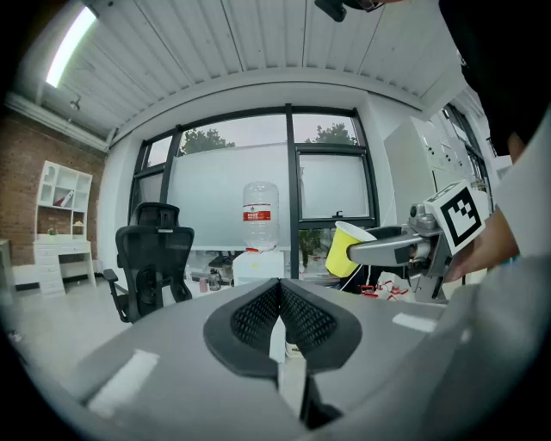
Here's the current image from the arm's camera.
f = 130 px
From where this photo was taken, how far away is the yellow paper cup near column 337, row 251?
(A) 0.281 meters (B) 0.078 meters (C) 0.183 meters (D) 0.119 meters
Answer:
(C)
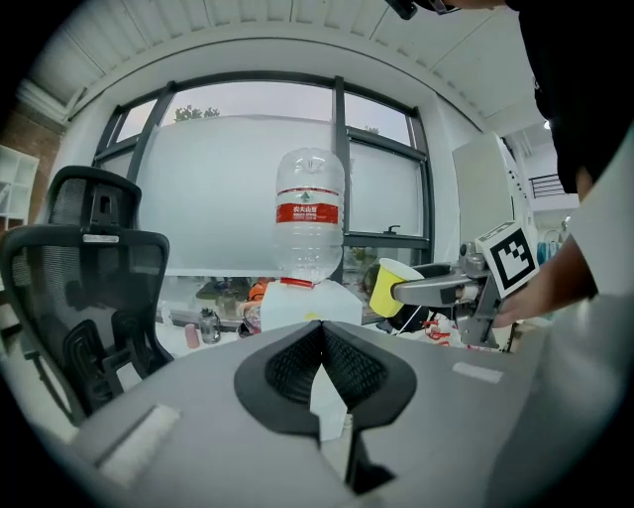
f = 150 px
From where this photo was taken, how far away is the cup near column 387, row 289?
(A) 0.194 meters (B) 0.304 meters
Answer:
(A)
